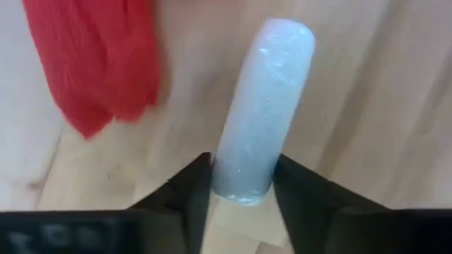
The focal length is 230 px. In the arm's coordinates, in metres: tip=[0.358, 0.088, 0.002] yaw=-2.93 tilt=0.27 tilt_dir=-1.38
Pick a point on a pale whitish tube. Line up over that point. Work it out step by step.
Pale whitish tube: pixel (263, 106)
Going straight down, the gripper lands at: (247, 166)
Offset right in the picture ≈ 0.004 m
Offset up in the picture ≈ 0.029 m
Picture right, in the arm's axes = (cos(yaw), sin(yaw)) = (cos(-2.93), sin(-2.93)) = (-0.978, -0.210)
Picture up, in the arm's axes = (-sin(yaw), cos(yaw)) = (0.210, -0.978)
Move = offset right × picture right + offset up × picture up = 0.004 × (-0.978, -0.210) + 0.029 × (0.210, -0.978) = (0.002, -0.029) m
Goal = tip + move = (0.358, 0.088) + (0.002, -0.029) = (0.360, 0.059) m
Length of the move = √(0.002² + (-0.029)²) = 0.029 m
Lined up before the move (within 0.02 m)? 0.029 ≥ 0.02, so no
